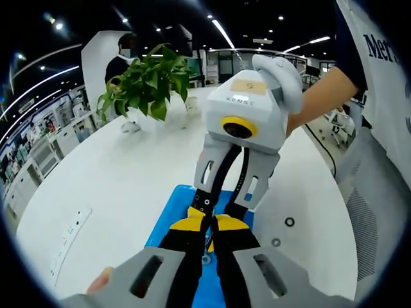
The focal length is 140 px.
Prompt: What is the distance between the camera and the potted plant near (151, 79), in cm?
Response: 33.3 centimetres

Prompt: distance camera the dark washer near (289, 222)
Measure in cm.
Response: 18.1 centimetres

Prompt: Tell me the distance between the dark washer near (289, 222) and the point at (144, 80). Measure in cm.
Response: 49.9 centimetres

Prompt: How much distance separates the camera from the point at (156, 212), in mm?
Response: 227 millimetres

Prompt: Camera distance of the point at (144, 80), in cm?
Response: 33.2 centimetres

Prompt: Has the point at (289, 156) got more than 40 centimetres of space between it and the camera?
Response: No

